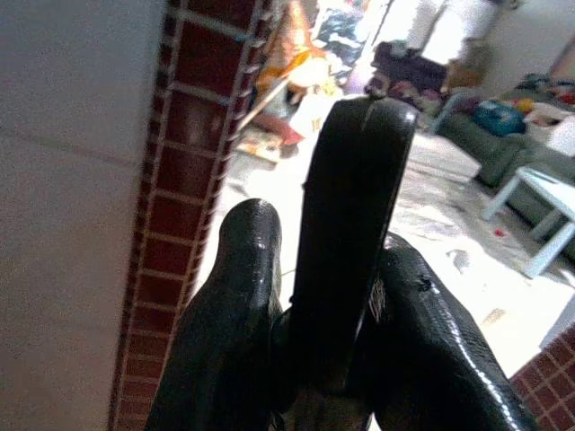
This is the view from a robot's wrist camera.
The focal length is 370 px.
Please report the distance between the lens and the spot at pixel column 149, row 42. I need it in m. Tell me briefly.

The depth is 0.249 m.

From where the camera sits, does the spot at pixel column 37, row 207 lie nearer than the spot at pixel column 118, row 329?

yes

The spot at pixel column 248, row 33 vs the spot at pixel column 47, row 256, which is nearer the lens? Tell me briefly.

That's the spot at pixel column 248, row 33.

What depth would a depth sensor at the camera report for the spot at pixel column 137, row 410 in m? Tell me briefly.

Its depth is about 0.533 m.

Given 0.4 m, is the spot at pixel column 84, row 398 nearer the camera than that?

no

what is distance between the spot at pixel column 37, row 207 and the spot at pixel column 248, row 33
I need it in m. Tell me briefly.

They're about 0.235 m apart.

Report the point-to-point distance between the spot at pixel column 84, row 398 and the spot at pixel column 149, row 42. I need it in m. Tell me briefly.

approx 0.495 m

